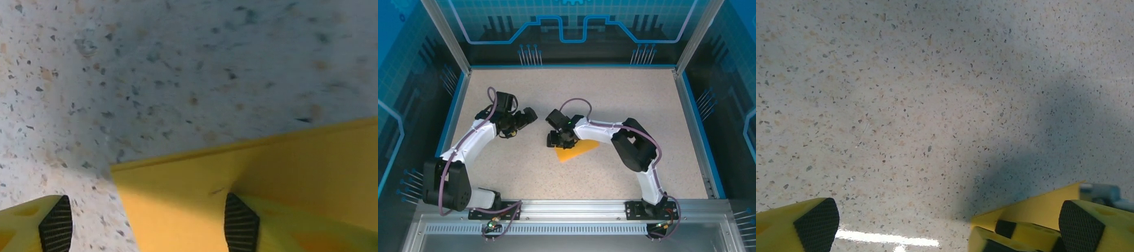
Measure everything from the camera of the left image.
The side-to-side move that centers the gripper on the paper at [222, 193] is 0.022 meters to the right.
